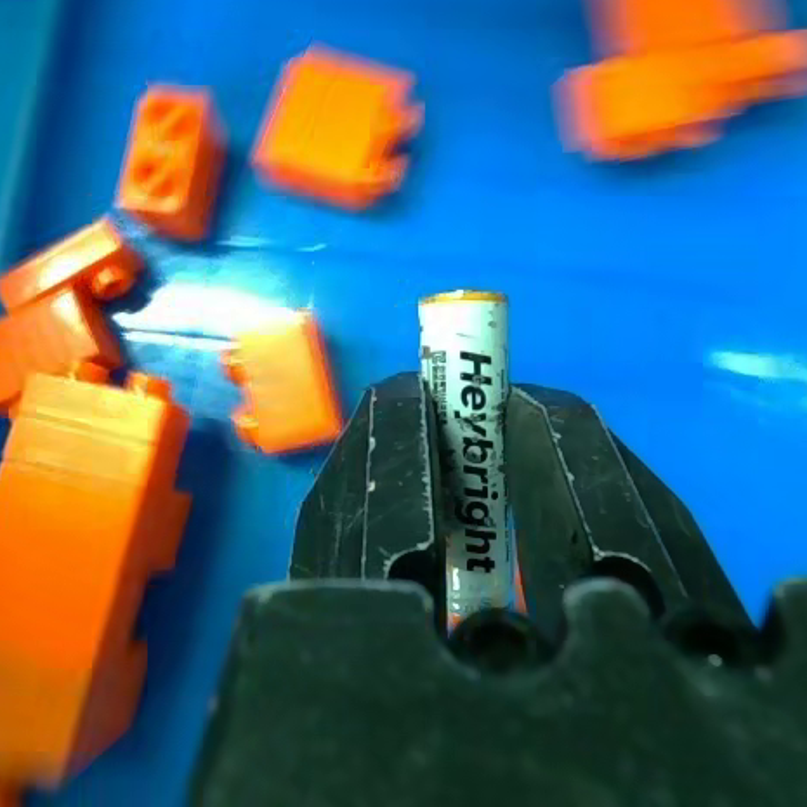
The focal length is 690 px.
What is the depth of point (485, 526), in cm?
10.5
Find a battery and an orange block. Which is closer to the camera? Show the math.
Battery: at (465, 360), depth ~ 10.4 cm
Orange block: at (176, 139), depth ~ 16.3 cm
Comparison: 10.4 < 16.3
Closer to the camera: battery
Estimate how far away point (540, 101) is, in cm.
18.7
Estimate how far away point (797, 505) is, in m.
0.168
